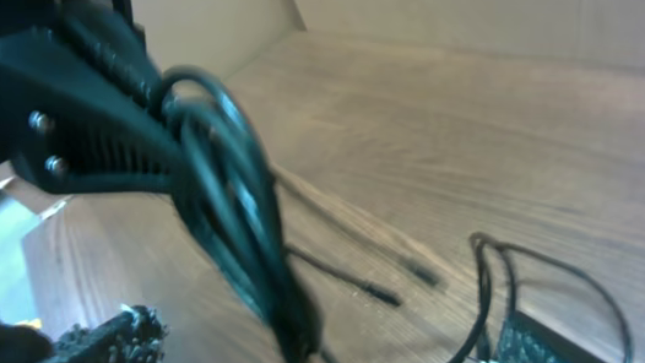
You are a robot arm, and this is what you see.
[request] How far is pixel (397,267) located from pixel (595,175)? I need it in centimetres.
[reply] 24.4 centimetres.
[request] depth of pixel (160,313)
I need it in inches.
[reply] 21.3 inches.
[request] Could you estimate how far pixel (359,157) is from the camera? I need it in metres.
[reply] 0.610 metres.
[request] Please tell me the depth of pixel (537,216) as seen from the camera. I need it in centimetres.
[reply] 42.6 centimetres.
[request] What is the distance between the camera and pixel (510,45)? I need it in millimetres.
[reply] 636 millimetres.
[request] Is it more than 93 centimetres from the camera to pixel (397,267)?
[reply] No.
